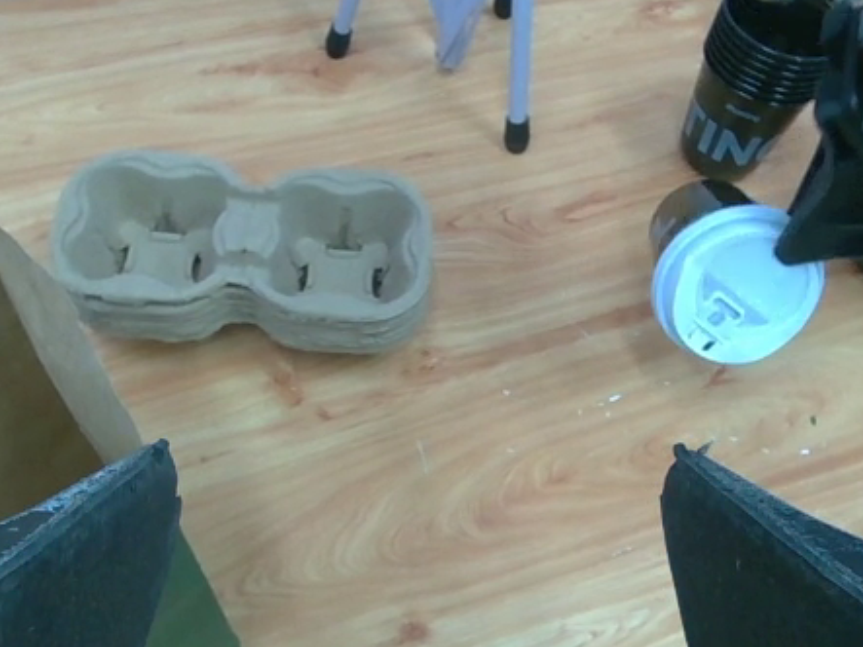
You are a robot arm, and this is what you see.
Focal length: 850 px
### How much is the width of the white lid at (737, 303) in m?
Best guess: 0.07m.

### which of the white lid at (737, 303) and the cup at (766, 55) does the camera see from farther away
That's the cup.

